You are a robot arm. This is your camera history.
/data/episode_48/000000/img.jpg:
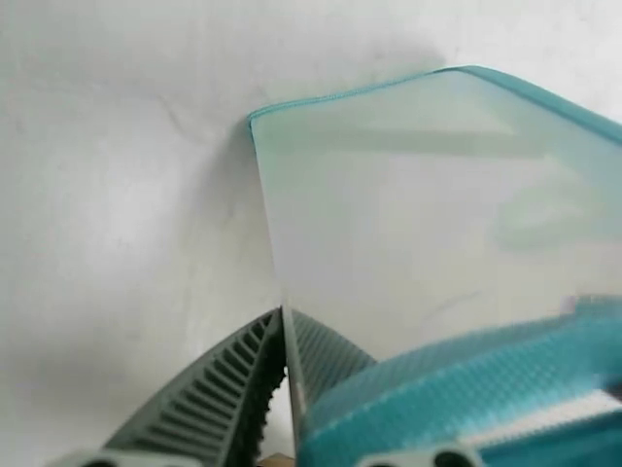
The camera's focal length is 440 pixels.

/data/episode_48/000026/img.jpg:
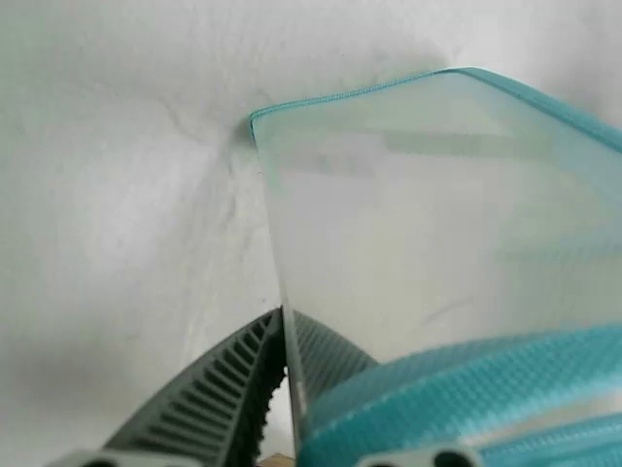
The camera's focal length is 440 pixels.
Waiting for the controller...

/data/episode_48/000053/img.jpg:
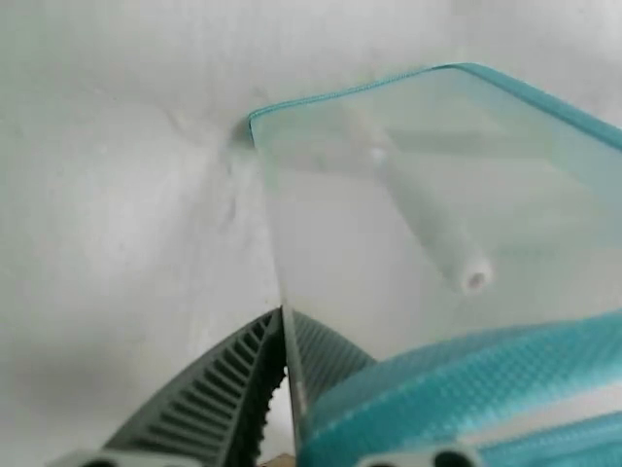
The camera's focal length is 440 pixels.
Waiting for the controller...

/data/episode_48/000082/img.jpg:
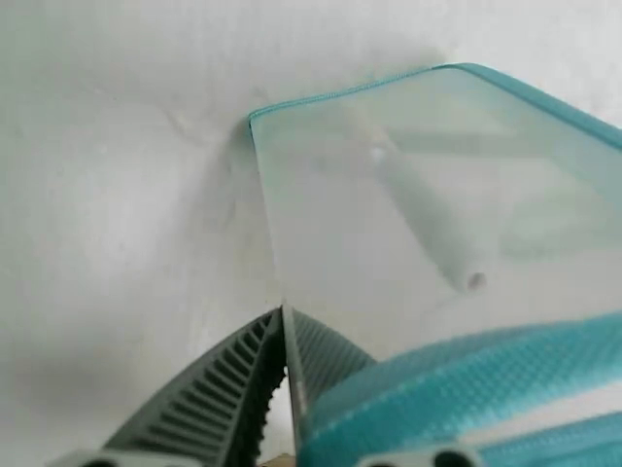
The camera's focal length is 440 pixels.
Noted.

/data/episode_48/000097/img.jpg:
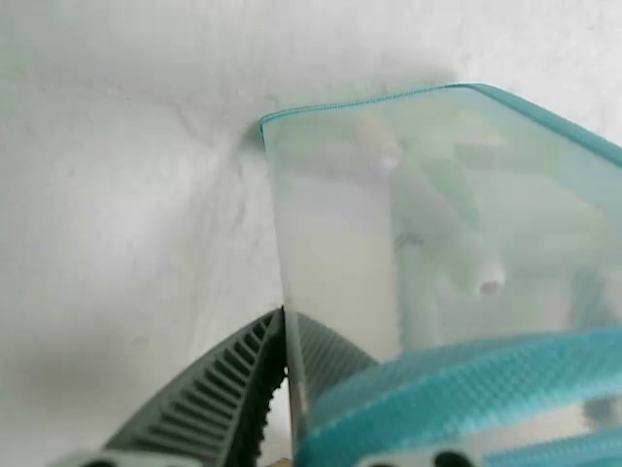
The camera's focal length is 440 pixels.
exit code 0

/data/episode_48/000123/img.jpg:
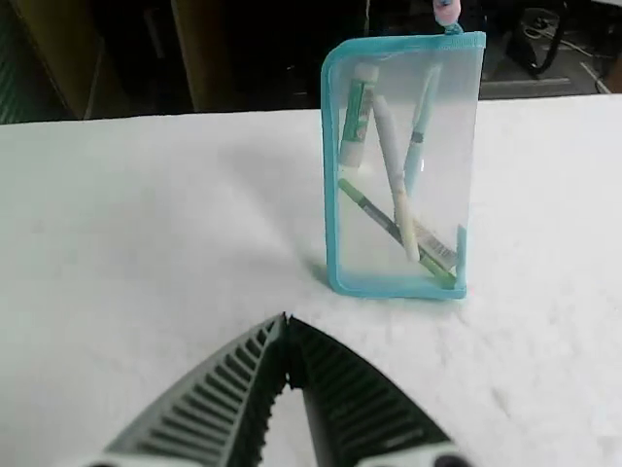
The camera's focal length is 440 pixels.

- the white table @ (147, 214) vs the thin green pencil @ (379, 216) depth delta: 9.6 centimeters.
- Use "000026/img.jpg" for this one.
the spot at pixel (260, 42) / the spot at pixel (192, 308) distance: 15.7 centimeters.
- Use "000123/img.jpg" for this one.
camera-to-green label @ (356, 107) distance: 31.2 centimeters.
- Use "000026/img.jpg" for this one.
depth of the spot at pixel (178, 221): 25.6 centimeters.
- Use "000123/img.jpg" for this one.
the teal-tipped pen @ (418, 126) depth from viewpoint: 31.9 centimeters.
